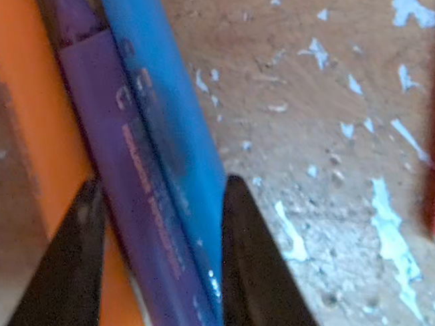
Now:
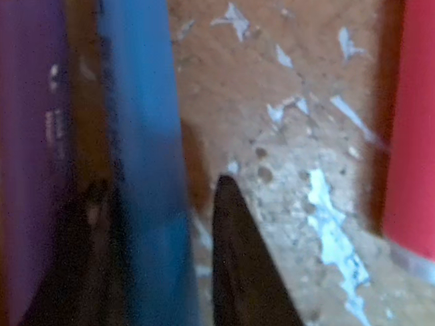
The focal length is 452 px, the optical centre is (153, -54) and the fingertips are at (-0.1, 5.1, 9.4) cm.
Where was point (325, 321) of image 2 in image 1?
[383, 308]
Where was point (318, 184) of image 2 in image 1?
[380, 191]
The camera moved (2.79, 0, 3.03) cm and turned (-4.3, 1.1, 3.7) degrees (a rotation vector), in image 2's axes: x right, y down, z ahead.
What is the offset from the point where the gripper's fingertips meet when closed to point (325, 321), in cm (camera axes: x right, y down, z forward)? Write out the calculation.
Match in image 1: (383, 308)
Lens distortion: small
Corrected for the turn = (383, 308) rotated by (4.3, -1.1, -3.7) degrees = (381, 238)
Disparity in y = 238 - 321 = -83 px
Pixels from centre = 238 - (-54) = 292 px
Depth = (focal length * move down - pixels from centre * move ahead) / disparity = (452 * 0 - 292 * 3.03) / (-83) = (0 - 884.76) / (-83) = -884.76 / (-83) = 10.7 cm
Right of the camera ~ 4.1 cm
Down from the camera ~ 8.3 cm
From the fingertips = (right, down, depth) - fingertips = (4.1, 8.3, 10.7) - (-0.1, 5.1, 9.4) = (4.2, 3.2, 1.3) cm
Between the fingers? no
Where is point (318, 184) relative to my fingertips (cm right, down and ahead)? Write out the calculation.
Match in image 1: (380, 191)
Lens distortion: small
Corrected for the turn = (380, 191) rotated by (4.3, -1.1, -3.7) degrees = (375, 133)
Disparity in x = 375 - 318 = 57 px
Pixels from centre = 375 - 153 = 222 px
Depth = (focal length * move right - pixels from centre * move ahead) / disparity = (452 * 2.79 - 222 * 3.03) / 57 = (1261.08 - 672.66) / 57 = 588.42 / 57 = 10.3 cm
Right of the camera ~ 3.8 cm
Down from the camera ~ 5.1 cm
From the fingertips = (right, down, depth) - fingertips = (3.8, 5.1, 10.3) - (-0.1, 5.1, 9.4) = (3.9, 0.0, 0.9) cm
Between the fingers? maybe
